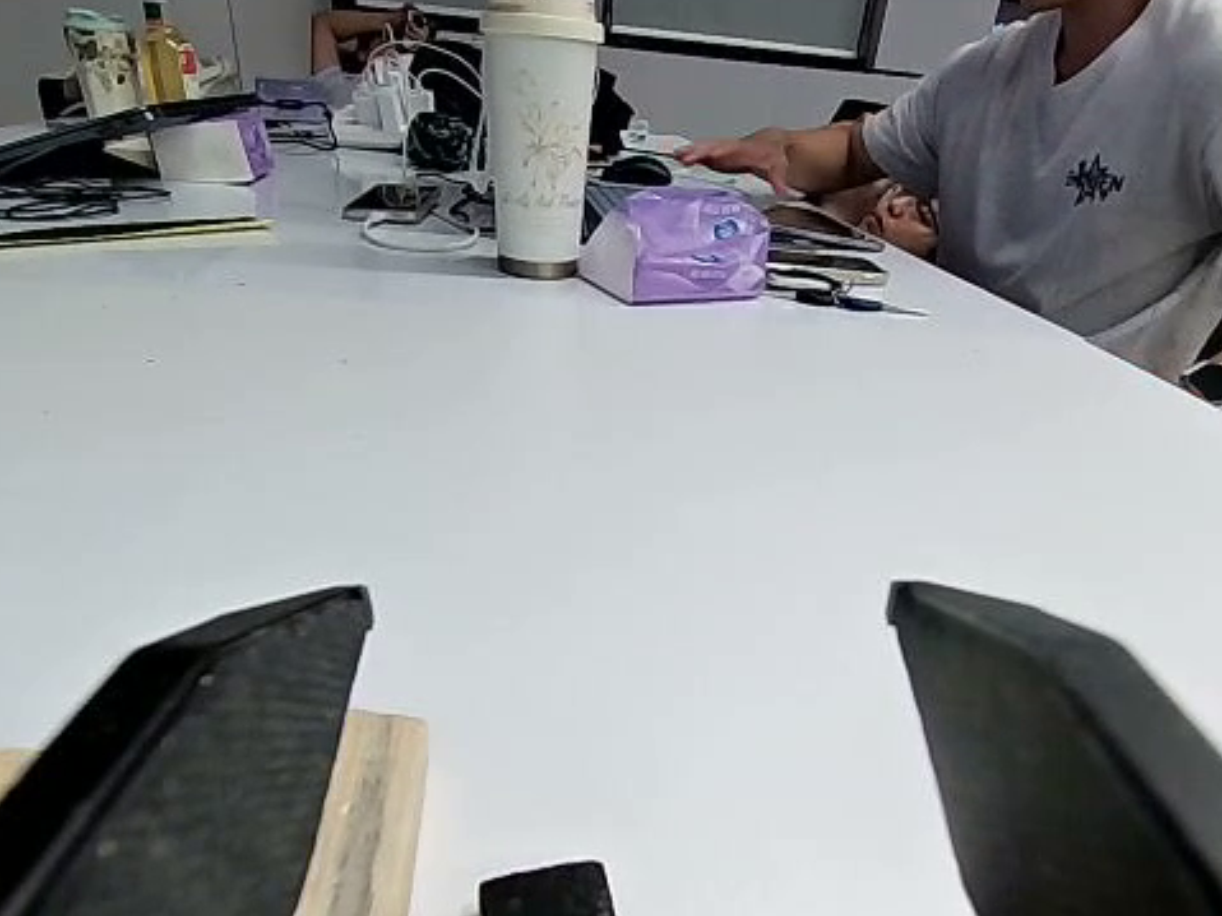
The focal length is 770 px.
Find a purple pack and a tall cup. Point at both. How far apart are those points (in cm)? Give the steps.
Purple pack: pixel (677, 246), depth ~ 54.1 cm
Tall cup: pixel (539, 29), depth ~ 50.4 cm
Difference across the image ~ 15.5 cm
Depth difference = 54.1 - 50.4 = 3.7 cm
Total distance = sqrt(difference across the image**2 + depth difference**2) = sqrt(15.5**2 + 3.7**2) = 15.9 cm
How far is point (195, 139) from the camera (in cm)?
74.9
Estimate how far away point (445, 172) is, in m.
0.935
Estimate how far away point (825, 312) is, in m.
0.587
